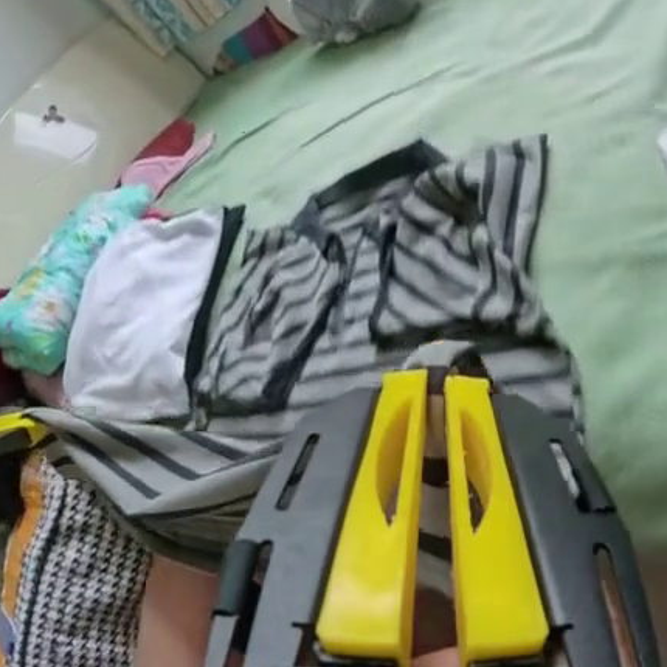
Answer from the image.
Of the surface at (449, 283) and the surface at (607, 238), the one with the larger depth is the surface at (449, 283).
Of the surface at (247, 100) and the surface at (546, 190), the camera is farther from the surface at (247, 100).
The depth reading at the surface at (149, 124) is 156 cm.
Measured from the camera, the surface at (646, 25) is 50 cm away.
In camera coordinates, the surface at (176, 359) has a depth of 62 cm.
